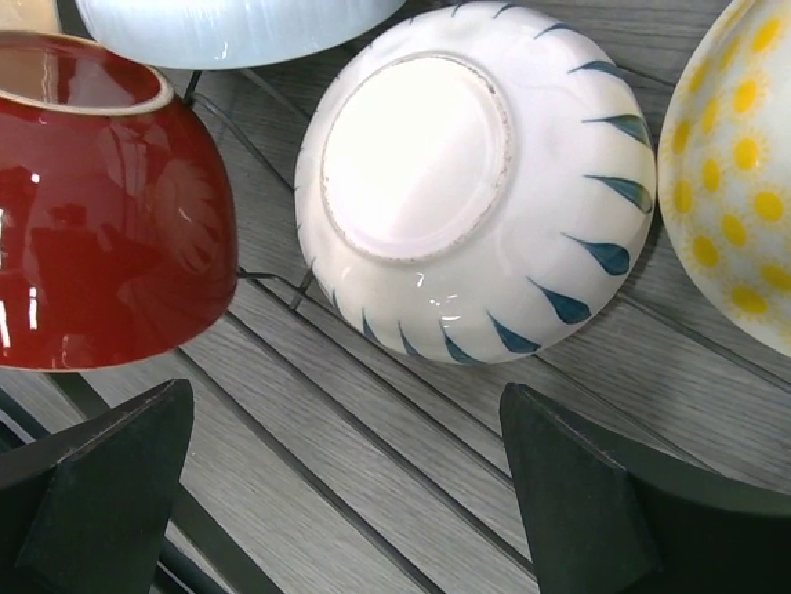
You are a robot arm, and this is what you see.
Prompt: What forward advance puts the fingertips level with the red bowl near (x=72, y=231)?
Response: Something like 28 millimeters.

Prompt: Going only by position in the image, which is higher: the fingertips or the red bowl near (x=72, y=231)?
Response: In the image, the red bowl near (x=72, y=231) appears higher than the fingertips.

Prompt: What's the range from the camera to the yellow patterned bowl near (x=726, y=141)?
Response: 109 millimeters or so.

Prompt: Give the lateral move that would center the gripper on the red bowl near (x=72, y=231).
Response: For the red bowl near (x=72, y=231): 71 millimeters to the left.

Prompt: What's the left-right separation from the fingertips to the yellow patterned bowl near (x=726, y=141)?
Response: Close to 79 millimeters to the right.

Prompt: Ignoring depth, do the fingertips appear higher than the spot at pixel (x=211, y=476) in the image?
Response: Yes.

